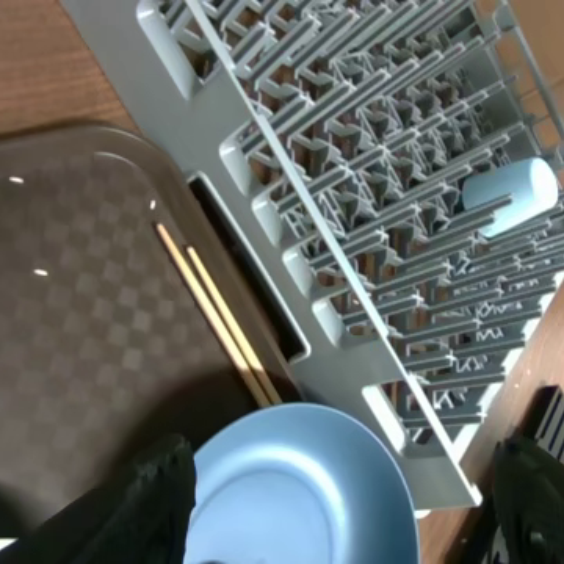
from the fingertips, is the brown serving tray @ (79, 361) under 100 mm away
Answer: No.
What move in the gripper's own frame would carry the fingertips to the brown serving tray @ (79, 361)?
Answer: Left 154 mm, then down 96 mm, then forward 169 mm.
